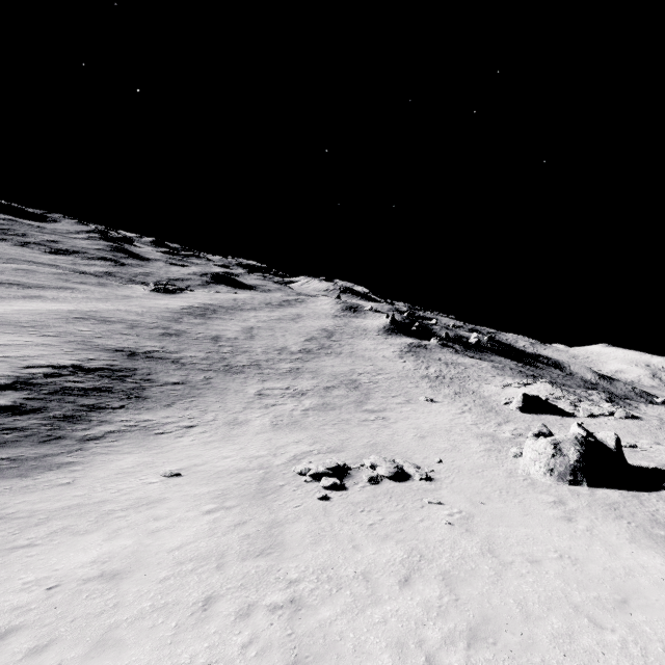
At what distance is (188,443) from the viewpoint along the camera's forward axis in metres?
21.3

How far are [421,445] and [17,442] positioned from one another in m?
23.3

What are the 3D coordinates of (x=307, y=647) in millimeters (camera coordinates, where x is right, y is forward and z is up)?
(-539, 7043, -6680)

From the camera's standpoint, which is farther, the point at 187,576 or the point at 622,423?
the point at 622,423

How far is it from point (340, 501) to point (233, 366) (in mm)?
32584

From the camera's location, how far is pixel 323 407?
33719 mm

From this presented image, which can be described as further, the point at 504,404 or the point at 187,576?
the point at 504,404

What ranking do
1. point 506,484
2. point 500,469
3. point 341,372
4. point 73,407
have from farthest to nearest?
point 341,372 > point 73,407 > point 500,469 > point 506,484

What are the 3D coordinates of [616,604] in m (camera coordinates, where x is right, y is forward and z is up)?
(7.06, 8.27, -6.75)

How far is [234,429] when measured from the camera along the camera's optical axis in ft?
81.3

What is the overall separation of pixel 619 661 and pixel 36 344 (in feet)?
141

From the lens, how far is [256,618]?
25.7 feet

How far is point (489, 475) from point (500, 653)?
38.3ft

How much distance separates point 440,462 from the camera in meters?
19.4

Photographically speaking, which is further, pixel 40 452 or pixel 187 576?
pixel 40 452

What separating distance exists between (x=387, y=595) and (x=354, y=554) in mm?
1980

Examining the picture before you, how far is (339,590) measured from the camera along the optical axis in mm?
8773

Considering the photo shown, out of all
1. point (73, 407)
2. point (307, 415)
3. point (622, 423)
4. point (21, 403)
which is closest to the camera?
point (21, 403)

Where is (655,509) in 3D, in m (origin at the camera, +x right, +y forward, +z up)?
(13.18, 13.59, -7.24)

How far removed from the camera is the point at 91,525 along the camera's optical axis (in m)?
11.8

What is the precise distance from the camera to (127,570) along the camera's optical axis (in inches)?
375

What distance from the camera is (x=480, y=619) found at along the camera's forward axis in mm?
7754

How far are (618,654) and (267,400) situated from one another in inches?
1169
